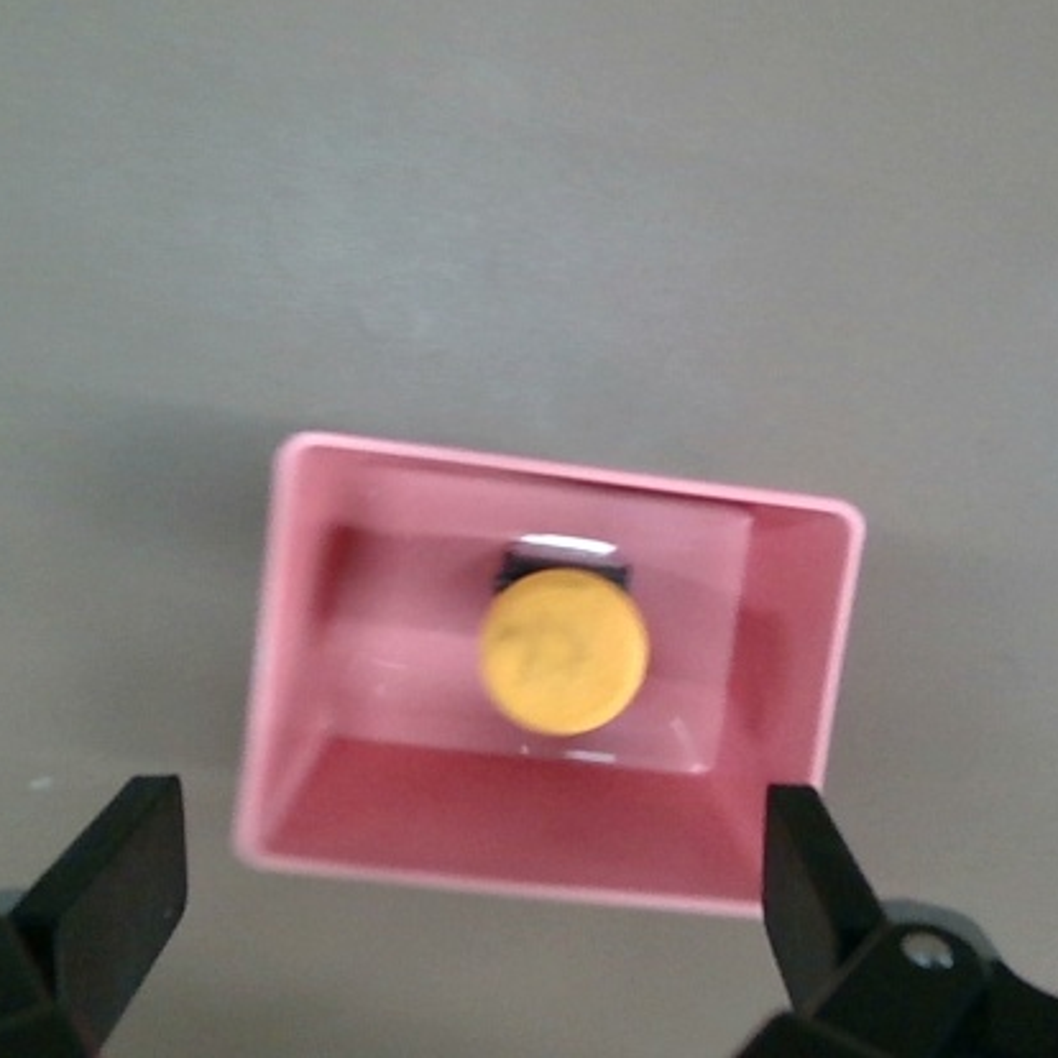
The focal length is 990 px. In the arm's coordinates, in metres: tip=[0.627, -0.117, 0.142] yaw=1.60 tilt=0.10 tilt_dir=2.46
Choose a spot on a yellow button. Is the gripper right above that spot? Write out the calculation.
Yellow button: pixel (563, 647)
Where the gripper would land: (480, 693)
Error right in the image ≈ 0.019 m
Error up in the image ≈ 0.010 m
Image right, in the arm's axes = (cos(yaw), sin(yaw)) = (cos(1.60), sin(1.60)) = (-0.029, 1.000)
Image up, in the arm's axes = (-sin(yaw), cos(yaw)) = (-1.000, -0.029)
Move = error right * image right + error up * image up = 0.019 * (-0.029, 1.000) + 0.010 * (-1.000, -0.029) = (-0.011, 0.019) m
New position = tip + move = (0.627, -0.117) + (-0.011, 0.019) = (0.616, -0.098) m
Distance to move = sqrt((-0.011)^2 + 0.019^2) = 0.022 m
Lined up (within 0.02 m)? 0.022 >= 0.02, so no
